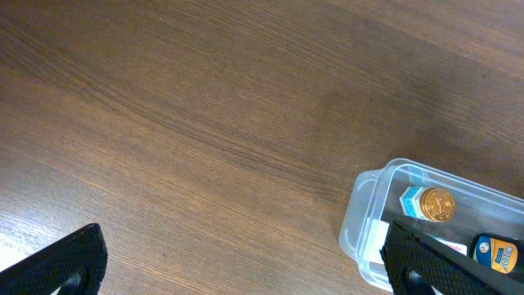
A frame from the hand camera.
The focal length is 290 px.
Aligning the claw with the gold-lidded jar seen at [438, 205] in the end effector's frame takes 226 mm right and 152 mm down.
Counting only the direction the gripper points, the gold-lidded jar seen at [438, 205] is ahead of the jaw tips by 198 mm.
